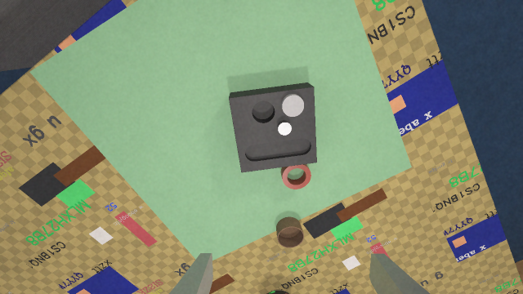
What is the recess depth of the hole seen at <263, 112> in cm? 2
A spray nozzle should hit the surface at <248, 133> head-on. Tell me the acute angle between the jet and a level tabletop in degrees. 90
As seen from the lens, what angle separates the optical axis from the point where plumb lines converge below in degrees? 23
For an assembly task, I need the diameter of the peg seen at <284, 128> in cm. 2
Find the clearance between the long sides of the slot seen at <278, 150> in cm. 3
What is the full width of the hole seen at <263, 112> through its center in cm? 3
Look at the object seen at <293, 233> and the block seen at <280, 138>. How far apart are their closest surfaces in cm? 13
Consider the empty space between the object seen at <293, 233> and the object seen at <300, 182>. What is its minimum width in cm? 7
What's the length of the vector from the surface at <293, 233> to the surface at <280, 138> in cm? 21
